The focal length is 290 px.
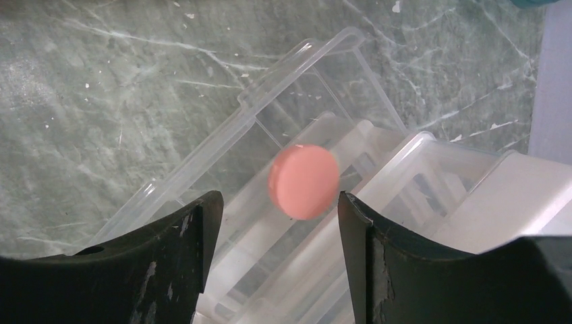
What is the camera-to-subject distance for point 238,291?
0.245 metres

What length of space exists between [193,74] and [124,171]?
0.107 metres

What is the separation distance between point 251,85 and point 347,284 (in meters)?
0.203

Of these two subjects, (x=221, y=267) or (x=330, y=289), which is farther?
(x=221, y=267)

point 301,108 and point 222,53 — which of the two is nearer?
point 222,53

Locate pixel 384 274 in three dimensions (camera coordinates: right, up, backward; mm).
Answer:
(25, -31, -80)

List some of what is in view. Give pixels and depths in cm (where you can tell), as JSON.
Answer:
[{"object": "blurred pink disc", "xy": [304, 181], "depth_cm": 21.1}, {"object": "pulled-out clear drawer", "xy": [222, 169]}]

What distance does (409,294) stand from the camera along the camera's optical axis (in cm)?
6.3

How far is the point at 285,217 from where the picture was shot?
243 mm

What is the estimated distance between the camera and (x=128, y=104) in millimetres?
249

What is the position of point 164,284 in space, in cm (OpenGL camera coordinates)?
(-3.7, -3.6, -8.4)

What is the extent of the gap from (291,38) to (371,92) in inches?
4.51

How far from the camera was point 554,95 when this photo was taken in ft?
1.449

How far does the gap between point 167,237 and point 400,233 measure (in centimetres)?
6.9

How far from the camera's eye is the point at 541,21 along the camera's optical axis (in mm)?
421

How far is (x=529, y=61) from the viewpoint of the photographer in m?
0.433

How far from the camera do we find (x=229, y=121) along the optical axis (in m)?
0.286

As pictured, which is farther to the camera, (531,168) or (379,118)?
(379,118)
